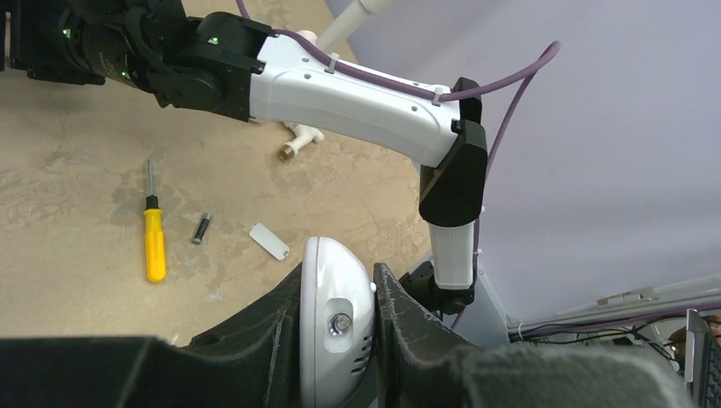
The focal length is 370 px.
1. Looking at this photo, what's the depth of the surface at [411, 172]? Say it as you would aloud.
Eighty-four centimetres.
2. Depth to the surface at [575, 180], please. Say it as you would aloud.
Seventy-four centimetres.
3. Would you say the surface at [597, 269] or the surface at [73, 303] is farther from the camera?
The surface at [597, 269].
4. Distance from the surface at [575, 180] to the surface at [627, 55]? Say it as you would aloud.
Twenty-four centimetres.
